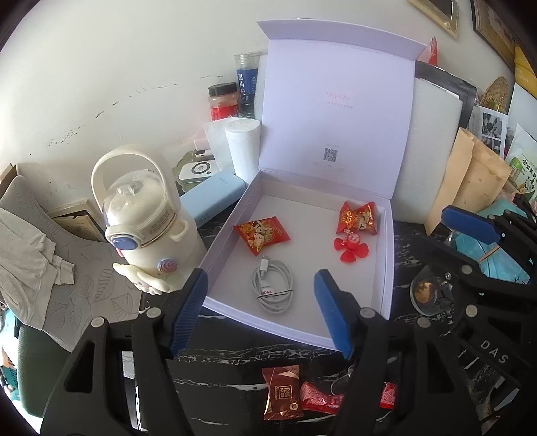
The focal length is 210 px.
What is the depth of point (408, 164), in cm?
25.0
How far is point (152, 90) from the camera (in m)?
0.364
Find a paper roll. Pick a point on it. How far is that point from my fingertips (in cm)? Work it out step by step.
Where the fingertips would meet: pixel (261, 269), depth: about 13.1 cm
Paper roll: pixel (243, 133), depth: about 28.9 cm
Ahead = object depth - fingertip depth = 28.9 - 13.1 = 15.8 cm
Right of the fingertips: about -2.7 cm
Down from the fingertips: about -15.6 cm
Straight-line distance = sqrt(ahead^2 + right^2 + down^2) = sqrt(15.8^2 + (-2.7)^2 + (-15.6)^2) = 22.4 cm
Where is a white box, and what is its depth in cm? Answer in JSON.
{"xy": [340, 82], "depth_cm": 22.8}
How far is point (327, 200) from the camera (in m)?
0.328
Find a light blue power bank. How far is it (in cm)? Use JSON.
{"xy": [205, 200], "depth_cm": 33.8}
